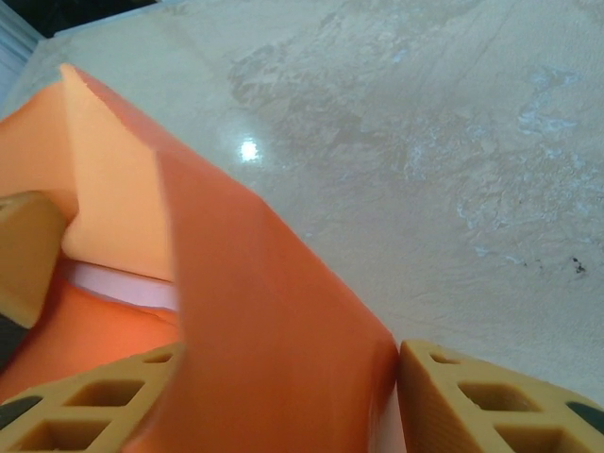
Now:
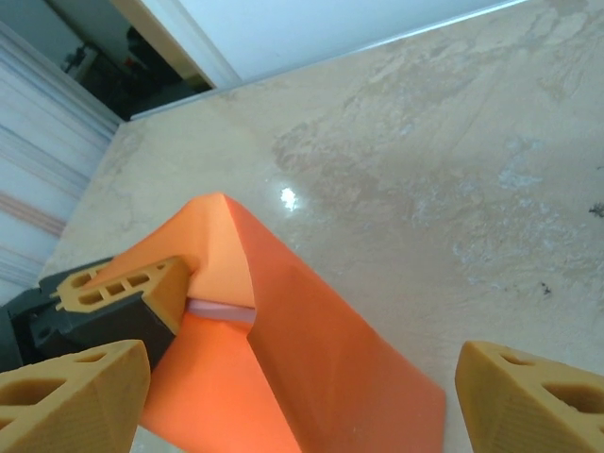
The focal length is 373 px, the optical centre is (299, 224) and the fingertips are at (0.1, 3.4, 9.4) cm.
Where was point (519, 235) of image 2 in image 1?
[544, 195]
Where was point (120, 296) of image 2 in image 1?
out of view
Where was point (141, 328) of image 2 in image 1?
out of view
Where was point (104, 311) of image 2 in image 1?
out of view
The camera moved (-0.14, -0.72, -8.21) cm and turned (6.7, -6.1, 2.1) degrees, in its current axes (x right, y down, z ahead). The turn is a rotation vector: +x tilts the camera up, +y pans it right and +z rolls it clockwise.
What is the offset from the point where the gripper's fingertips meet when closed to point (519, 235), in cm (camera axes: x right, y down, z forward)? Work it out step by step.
In image 1: (544, 195)
Lens distortion: small
Corrected for the turn = (544, 195) rotated by (-6.7, 6.1, -2.1) degrees = (604, 228)
Disparity in x = 604 - 519 = 85 px
Pixels from centre = 604 - 299 = 305 px
Depth = (focal length * move right - pixels from centre * move ahead) / disparity = (373 * (-0.14) - 305 * (-8.21)) / 85 = (-52.22 - (-2504.05)) / 85 = 2451.83 / 85 = 28.8 cm
Right of the camera = (x - centre x) * depth / focal length = (519 - 299) * 28.8 / 373 = 17.0 cm
Down from the camera = (y - centre y) * depth / focal length = (235 - 224) * 28.8 / 373 = 0.8 cm
Offset = (right, down, depth) - fingertips = (17.0, 0.8, 28.8) - (0.1, 3.4, 9.4) = (16.9, -2.6, 19.4) cm
If I closed now, would that point be between the fingertips? no
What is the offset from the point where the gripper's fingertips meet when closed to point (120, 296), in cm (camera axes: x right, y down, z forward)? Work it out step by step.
In image 1: out of view, so can't triangulate
Depth by eye ~ 18.2 cm
Right of the camera = (x - centre x) * depth / focal length = (120 - 299) * 18.2 / 373 = -8.7 cm
Down from the camera = (y - centre y) * depth / focal length = (296 - 224) * 18.2 / 373 = 3.5 cm
Offset = (right, down, depth) - fingertips = (-8.7, 3.5, 18.2) - (0.1, 3.4, 9.4) = (-8.8, 0.1, 8.8) cm
If I closed now, would that point be between the fingertips? no
